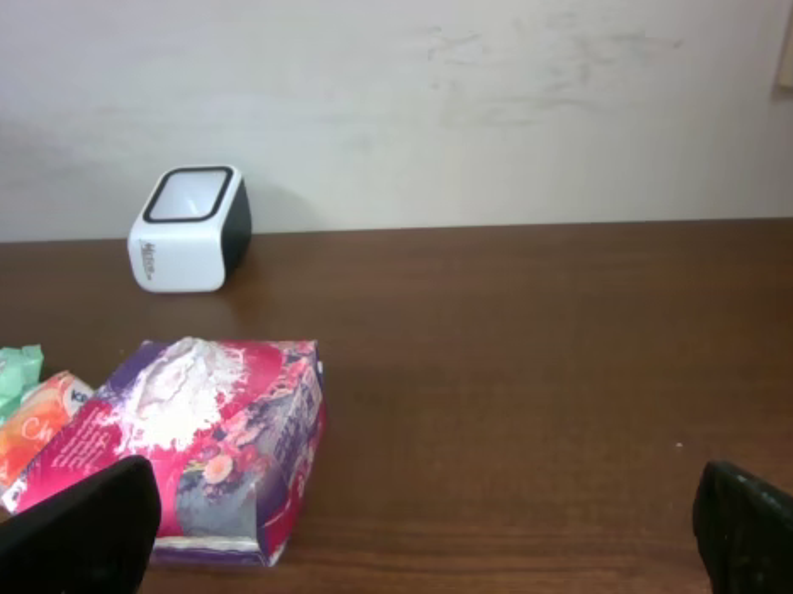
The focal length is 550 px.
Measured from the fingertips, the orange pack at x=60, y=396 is thirty centimetres away.
